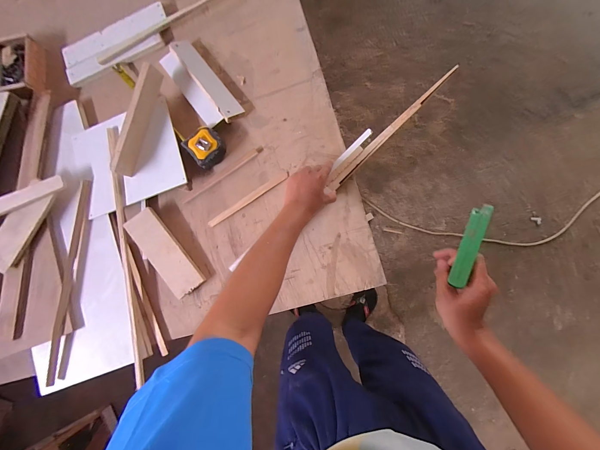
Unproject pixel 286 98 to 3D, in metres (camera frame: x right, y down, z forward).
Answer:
(-0.032, -0.298, 0.617)

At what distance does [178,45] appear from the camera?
63.2cm

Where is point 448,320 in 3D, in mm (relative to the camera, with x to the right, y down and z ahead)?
(214, 138, 377)

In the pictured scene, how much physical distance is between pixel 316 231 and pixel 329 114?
0.267 metres

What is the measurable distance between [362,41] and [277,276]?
146.7 cm

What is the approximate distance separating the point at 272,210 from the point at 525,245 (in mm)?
1231

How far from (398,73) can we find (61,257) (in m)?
1.589

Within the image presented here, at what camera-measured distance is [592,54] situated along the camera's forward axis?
1165 mm

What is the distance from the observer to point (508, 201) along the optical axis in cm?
120.0

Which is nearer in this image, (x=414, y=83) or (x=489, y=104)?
(x=489, y=104)

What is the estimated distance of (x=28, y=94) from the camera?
67.3 cm

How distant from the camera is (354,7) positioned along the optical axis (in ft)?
4.283

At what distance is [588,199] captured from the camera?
114.4cm

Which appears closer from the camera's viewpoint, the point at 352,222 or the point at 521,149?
the point at 352,222

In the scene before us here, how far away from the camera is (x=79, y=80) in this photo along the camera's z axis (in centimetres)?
68.5

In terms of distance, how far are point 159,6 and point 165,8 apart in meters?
0.014

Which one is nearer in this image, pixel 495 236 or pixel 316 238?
pixel 316 238

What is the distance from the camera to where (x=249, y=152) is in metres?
0.609

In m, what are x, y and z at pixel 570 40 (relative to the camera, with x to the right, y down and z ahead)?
(1.225, -0.838, 1.182)

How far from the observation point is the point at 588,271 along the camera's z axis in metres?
1.133

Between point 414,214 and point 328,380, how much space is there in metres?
0.951
